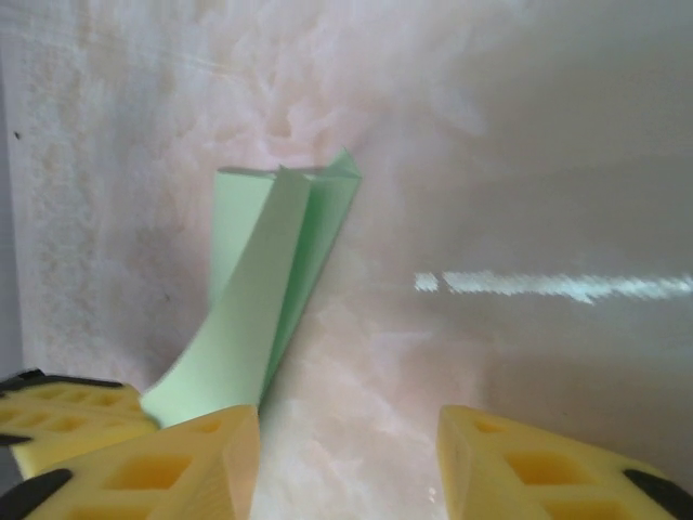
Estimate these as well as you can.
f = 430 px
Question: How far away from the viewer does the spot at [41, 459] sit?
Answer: It's roughly 12.4 cm from the lens.

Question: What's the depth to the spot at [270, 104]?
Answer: Depth: 14.6 cm.

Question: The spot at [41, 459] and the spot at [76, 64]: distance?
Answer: Best guess: 28.1 cm.

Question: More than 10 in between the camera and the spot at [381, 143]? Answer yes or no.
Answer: no

